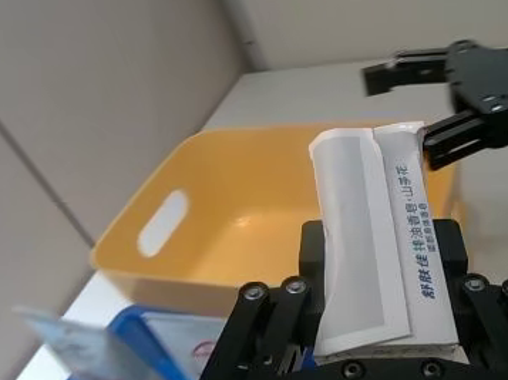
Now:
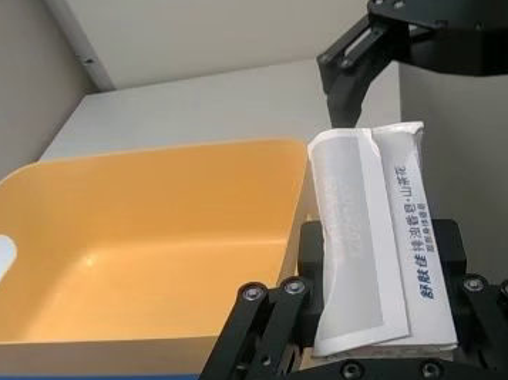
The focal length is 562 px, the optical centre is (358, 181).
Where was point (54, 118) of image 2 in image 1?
[216, 93]
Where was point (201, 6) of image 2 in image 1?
out of view
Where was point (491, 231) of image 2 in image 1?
out of view
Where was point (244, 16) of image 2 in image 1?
[395, 5]
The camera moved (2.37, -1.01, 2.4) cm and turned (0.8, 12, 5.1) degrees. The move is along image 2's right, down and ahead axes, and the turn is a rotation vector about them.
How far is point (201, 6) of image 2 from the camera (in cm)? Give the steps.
In image 1: out of view, so can't triangulate
Estimated depth ≈ 83.2 cm
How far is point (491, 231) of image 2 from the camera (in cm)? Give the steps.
In image 1: out of view, so can't triangulate
Estimated depth ≈ 117.5 cm
